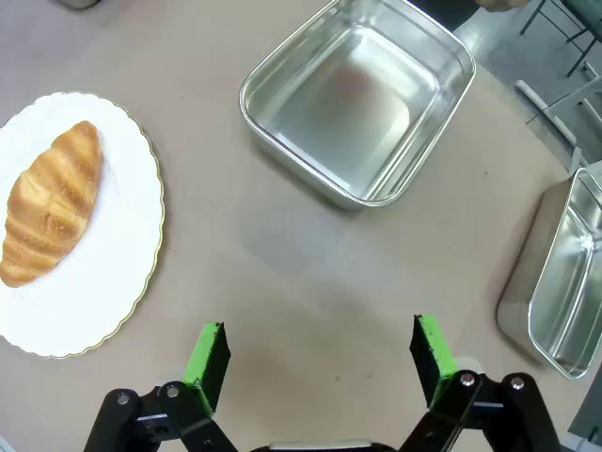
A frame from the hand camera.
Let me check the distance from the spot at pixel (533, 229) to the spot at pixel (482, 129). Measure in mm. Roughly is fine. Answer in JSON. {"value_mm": 109}
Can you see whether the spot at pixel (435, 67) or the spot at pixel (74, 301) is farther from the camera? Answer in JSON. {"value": "spot at pixel (435, 67)"}
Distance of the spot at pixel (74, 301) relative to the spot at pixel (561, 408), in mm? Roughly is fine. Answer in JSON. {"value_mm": 493}
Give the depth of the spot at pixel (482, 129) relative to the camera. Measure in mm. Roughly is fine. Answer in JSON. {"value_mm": 289}
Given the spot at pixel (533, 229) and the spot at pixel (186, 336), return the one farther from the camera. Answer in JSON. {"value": "spot at pixel (533, 229)"}
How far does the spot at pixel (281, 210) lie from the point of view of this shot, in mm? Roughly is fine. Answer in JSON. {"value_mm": 256}
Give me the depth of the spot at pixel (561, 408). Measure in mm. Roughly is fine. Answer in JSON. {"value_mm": 264}
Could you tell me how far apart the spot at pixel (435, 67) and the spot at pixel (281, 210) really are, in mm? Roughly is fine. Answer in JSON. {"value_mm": 194}
